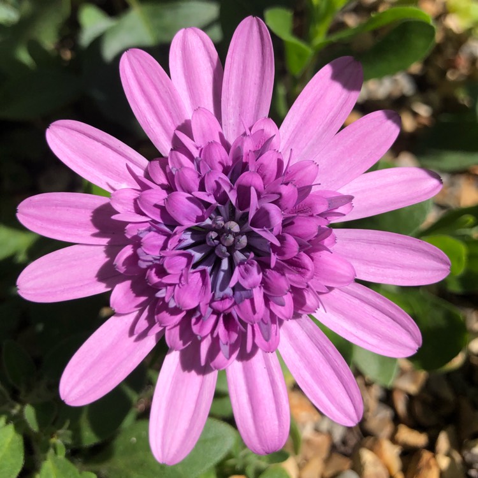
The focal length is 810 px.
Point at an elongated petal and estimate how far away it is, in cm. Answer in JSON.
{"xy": [247, 78], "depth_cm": 11.7}
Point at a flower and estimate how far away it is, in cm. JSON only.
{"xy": [231, 240], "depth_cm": 11.5}
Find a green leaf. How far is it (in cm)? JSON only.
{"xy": [379, 23], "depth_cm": 13.8}
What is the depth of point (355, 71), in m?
0.118
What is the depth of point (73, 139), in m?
0.116
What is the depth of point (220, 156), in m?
0.113
